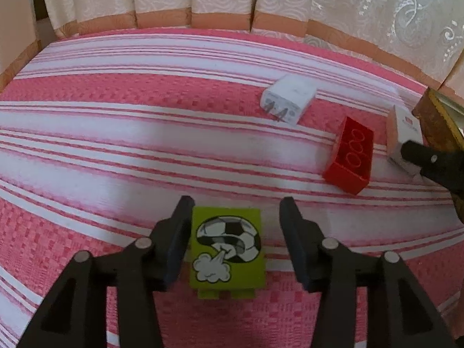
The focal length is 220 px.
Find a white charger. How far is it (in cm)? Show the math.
Location: (289, 99)
Edges: (272, 84), (307, 107)
Size in the image = sqrt((307 - 272)^2 + (107 - 84)^2) = 42 px
Real size: about 3.5 cm
Depth = focal length * real size / size in the image = 220 * 3.5 / 42 = 18.3 cm
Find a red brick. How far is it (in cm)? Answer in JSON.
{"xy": [351, 154], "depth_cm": 14.2}
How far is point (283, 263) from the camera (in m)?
0.11
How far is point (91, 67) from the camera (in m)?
0.21
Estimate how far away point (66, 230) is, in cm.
9.8
